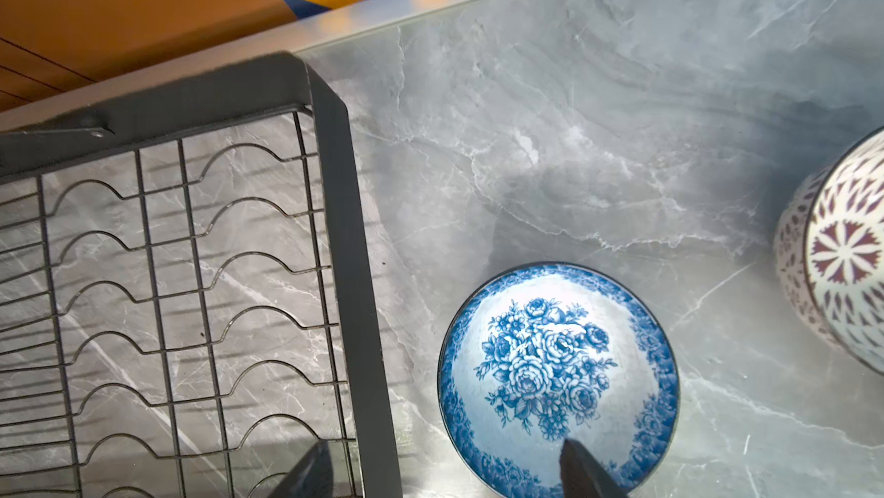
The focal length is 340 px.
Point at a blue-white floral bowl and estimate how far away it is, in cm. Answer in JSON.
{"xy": [557, 367], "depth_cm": 22.0}
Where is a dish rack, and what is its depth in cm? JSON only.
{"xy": [175, 333], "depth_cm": 26.0}
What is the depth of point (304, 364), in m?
0.249
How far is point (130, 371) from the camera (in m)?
0.267
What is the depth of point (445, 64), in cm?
23.7
